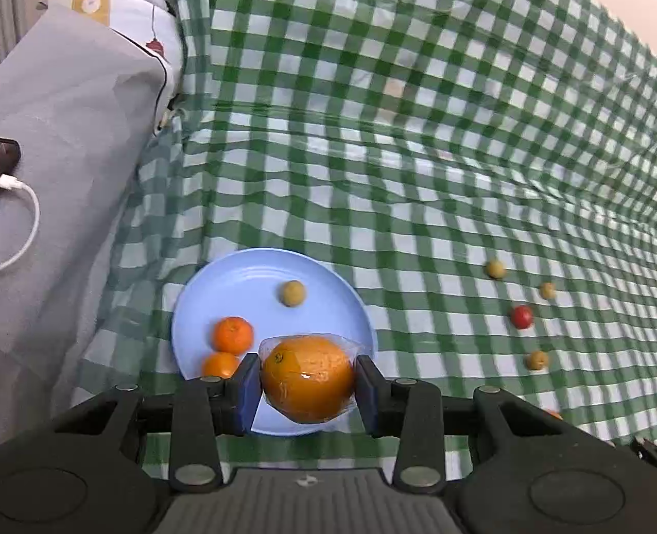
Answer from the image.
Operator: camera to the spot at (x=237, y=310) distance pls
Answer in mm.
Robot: It's roughly 366 millimeters from the lens.
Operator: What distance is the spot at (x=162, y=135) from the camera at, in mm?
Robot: Approximately 452 millimeters.
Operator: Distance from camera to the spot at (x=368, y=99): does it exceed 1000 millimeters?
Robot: no
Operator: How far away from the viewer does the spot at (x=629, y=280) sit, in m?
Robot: That's 0.644 meters.
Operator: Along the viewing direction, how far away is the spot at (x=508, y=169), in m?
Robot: I'd say 0.693 meters.
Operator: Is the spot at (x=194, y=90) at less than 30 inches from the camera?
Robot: yes
